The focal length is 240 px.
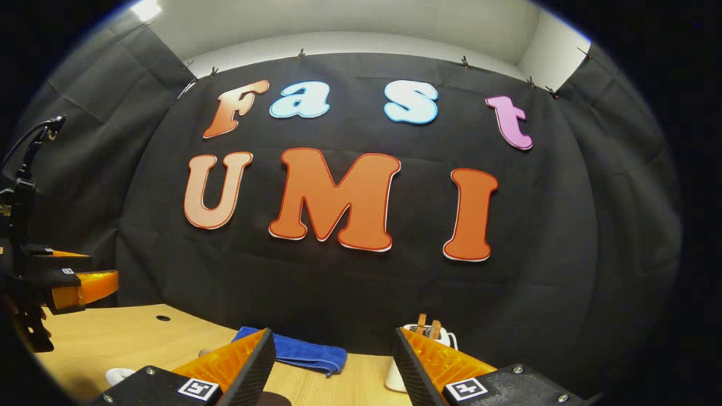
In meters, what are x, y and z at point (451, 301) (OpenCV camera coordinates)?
(0.258, 0.296, 0.556)

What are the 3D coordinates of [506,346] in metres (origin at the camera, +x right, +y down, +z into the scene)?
(0.492, 0.486, 0.499)

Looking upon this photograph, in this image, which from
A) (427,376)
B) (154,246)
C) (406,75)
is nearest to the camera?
(427,376)

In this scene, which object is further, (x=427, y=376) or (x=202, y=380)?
(x=427, y=376)

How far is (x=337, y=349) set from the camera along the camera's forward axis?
0.523 meters

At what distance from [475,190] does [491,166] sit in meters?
0.128

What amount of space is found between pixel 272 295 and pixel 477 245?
1.989ft

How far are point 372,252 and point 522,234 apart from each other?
0.474 metres

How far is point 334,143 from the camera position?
2.368 feet

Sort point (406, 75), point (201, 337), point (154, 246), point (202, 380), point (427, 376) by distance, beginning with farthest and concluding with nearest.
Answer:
point (406, 75), point (154, 246), point (201, 337), point (427, 376), point (202, 380)

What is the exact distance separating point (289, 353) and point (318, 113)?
0.879 meters

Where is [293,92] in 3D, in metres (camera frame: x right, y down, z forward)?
(-0.263, -0.536, 0.852)

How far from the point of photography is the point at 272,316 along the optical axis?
571 millimetres

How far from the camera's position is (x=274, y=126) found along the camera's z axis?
762 mm

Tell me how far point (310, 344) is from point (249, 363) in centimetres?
58.9

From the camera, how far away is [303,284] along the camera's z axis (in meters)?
0.586

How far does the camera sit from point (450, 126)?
73.5 centimetres

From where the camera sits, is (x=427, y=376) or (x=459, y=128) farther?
(x=459, y=128)

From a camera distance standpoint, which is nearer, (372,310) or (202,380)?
(202,380)

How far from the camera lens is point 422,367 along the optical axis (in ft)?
0.273

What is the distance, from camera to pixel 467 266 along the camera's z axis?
1.889ft

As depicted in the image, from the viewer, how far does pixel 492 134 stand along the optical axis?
2.362ft

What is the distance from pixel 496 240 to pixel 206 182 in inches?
37.38
